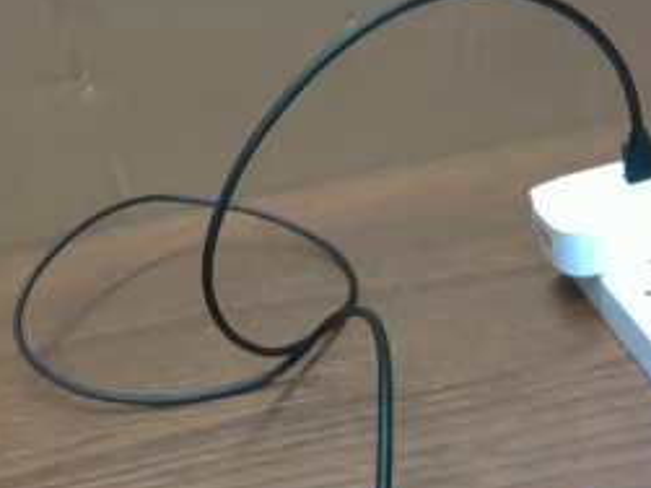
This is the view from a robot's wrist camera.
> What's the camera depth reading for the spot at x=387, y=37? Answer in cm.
About 58.6 cm
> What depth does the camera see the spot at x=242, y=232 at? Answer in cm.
About 58.7 cm
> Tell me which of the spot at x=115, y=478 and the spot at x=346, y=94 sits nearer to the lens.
The spot at x=115, y=478
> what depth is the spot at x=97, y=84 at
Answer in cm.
About 59.0 cm
